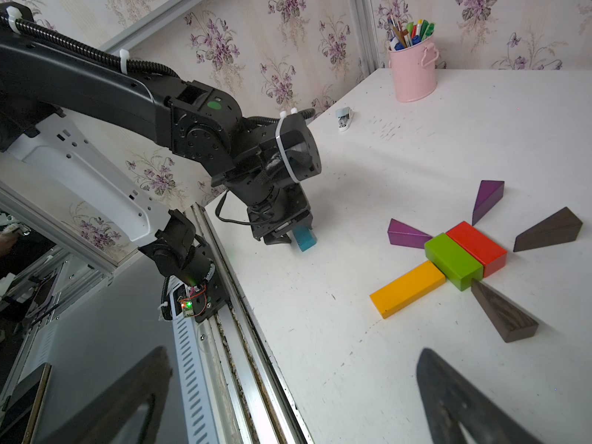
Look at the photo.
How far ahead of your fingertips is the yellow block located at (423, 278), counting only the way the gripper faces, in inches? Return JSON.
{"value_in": 7.7}
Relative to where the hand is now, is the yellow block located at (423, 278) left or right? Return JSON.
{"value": "right"}
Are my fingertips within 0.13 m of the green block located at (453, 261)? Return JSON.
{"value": false}
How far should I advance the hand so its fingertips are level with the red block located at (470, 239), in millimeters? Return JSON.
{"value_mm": 208}
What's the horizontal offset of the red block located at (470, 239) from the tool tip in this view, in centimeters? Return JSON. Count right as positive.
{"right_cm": 22.7}
